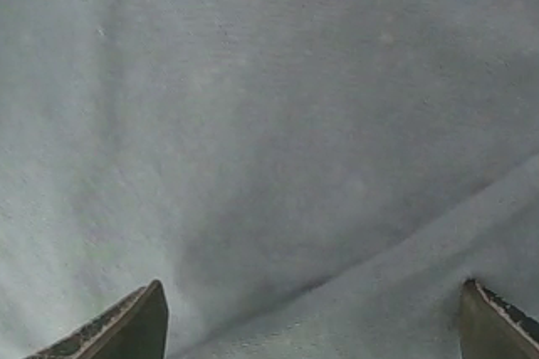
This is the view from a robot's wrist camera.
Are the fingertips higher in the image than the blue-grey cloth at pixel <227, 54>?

No.

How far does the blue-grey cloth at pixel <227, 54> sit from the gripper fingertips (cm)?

About 6.1 centimetres from the blue-grey cloth at pixel <227, 54>.

